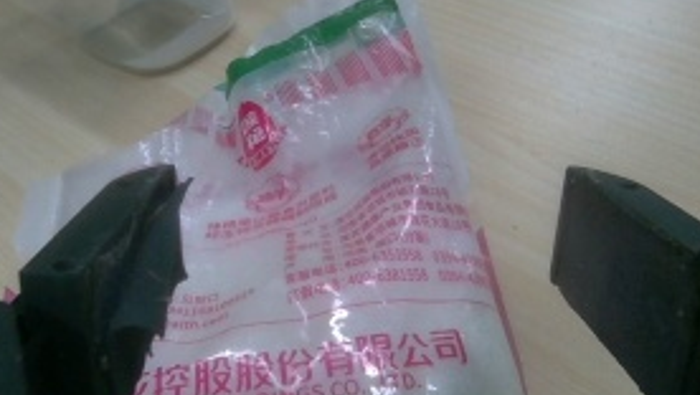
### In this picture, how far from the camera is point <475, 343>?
approximately 129 millimetres

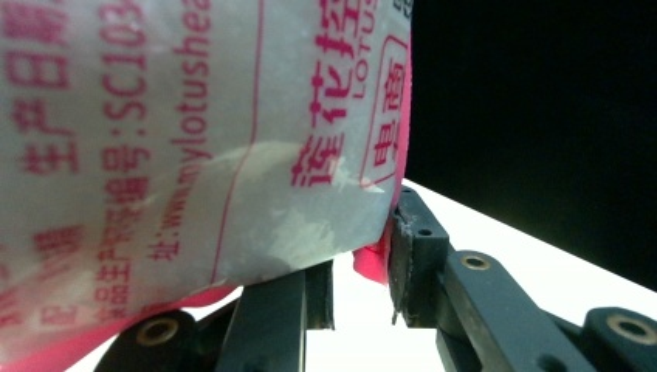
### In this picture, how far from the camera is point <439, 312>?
approximately 77 millimetres

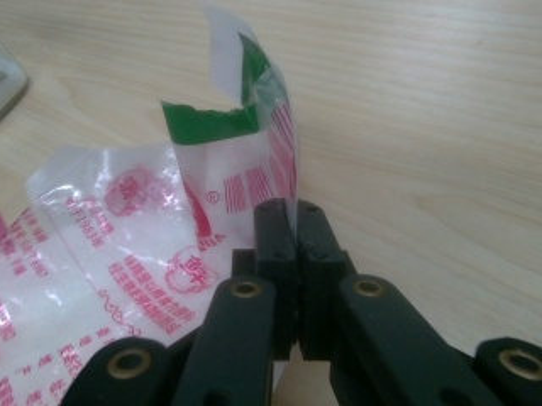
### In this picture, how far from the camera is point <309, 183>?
approximately 165 millimetres

